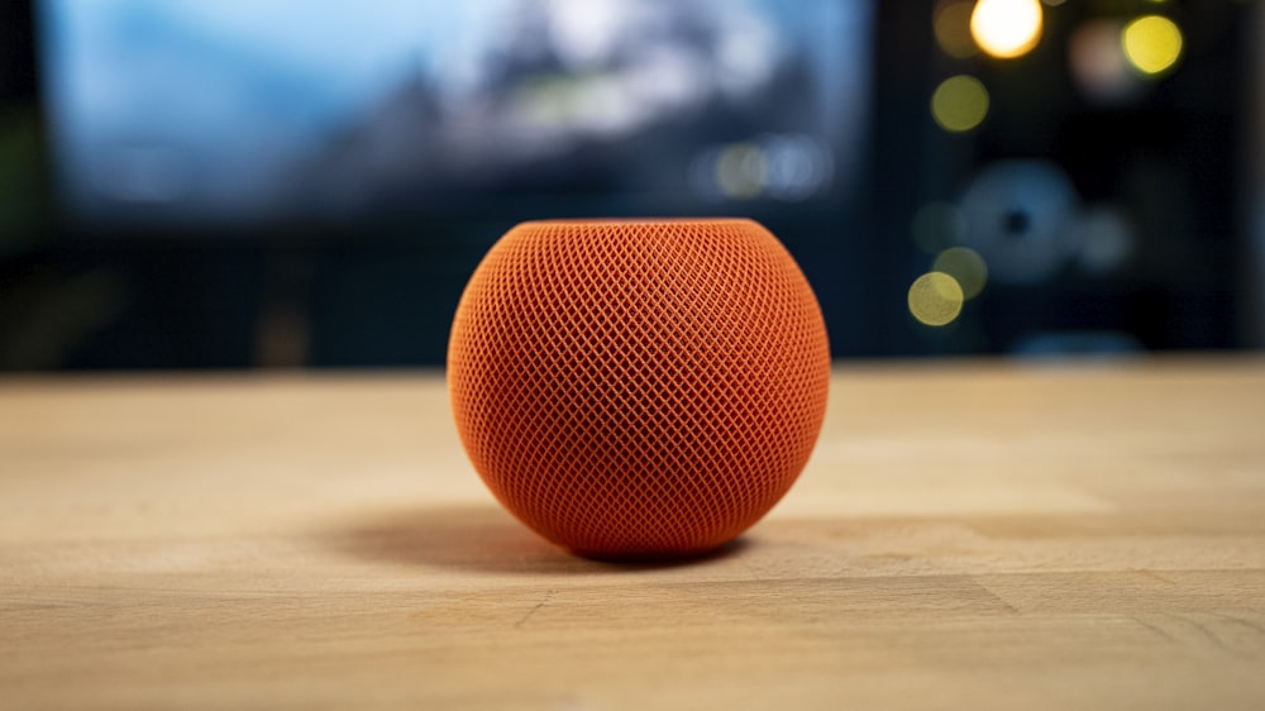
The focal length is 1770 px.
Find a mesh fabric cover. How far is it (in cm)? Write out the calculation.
Pixel: (638, 378)
Edges: (448, 378), (827, 378)
Size in pixels = 827 − 448 = 379 px
Real size ≈ 9.8 cm
Depth = focal length × real size ÷ size in pixels = 1770 × 9.8 ÷ 379 = 45.8 cm
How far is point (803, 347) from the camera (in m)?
0.471
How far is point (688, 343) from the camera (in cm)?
45.1
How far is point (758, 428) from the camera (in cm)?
46.0
